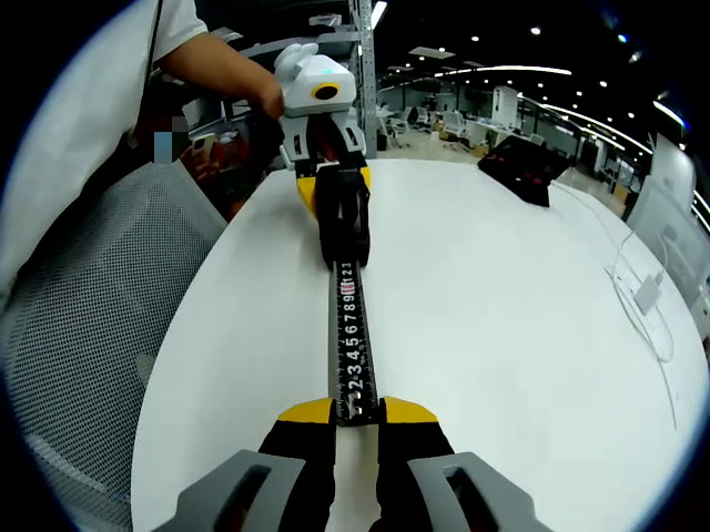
Prompt: distance between the point at (352, 345) and point (554, 347)? I need it in centimeters.
Response: 16.6 centimeters

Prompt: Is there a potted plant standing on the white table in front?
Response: No, there isn't.

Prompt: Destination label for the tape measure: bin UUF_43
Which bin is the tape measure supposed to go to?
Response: Bin UUF_43

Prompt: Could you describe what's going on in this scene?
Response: A gripper with yellow-tipped fingers holds one end of a black measuring strip over a white table, while a person's hand holds another device at the far end. A mesh chair sits to the left, and a large office with desks and bright ceiling lights stretches out behind.

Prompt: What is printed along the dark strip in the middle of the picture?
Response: It has pale numbers and small tick marks running along its length.

